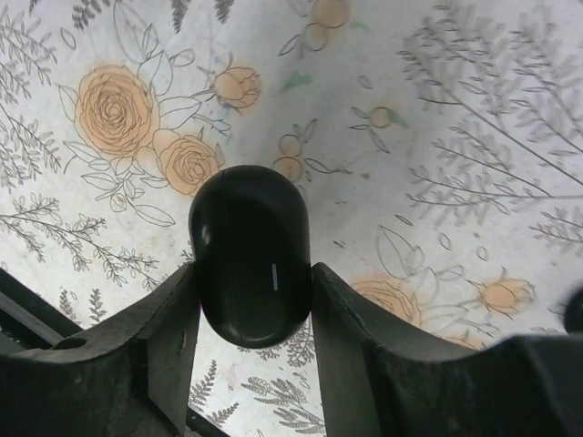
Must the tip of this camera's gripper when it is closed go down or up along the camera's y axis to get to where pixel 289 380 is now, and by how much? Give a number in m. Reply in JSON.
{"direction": "down", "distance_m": 0.061}

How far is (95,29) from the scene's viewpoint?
15.8cm

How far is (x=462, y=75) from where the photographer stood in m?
0.148

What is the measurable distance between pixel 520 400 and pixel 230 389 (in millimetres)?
191

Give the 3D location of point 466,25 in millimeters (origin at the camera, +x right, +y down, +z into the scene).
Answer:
(61, -67, 143)

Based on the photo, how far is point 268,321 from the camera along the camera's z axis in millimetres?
131

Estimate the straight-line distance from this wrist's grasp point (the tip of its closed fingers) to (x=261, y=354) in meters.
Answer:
0.067

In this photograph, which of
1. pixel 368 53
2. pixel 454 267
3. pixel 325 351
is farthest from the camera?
pixel 454 267

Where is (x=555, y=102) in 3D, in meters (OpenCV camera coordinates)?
(0.093, -0.041, 0.147)

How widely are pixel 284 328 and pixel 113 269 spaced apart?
10.6 centimetres

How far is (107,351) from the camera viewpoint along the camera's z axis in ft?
0.213

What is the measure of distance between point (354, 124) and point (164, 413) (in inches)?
4.74

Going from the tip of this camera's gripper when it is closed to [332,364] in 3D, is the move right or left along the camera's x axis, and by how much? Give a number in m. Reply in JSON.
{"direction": "right", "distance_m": 0.024}

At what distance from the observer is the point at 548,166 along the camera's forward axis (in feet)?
0.504

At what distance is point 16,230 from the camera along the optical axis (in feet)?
0.632

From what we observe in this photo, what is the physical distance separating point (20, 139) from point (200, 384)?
0.153 m

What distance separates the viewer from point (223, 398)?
0.679 ft

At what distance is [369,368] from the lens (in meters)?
0.069

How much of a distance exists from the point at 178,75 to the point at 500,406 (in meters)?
0.158

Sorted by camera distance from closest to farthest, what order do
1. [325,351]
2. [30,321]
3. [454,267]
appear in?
1. [325,351]
2. [454,267]
3. [30,321]

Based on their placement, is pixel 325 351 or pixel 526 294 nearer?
pixel 325 351

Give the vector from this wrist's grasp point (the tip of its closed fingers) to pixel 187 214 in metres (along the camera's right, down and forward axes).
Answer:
(-0.034, -0.022, 0.029)

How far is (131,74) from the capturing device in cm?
16.2

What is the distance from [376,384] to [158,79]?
14.6 cm

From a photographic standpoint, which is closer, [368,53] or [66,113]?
[368,53]

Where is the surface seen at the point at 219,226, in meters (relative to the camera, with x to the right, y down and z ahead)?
(-0.022, 0.002, 0.120)

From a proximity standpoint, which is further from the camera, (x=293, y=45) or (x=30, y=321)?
(x=30, y=321)
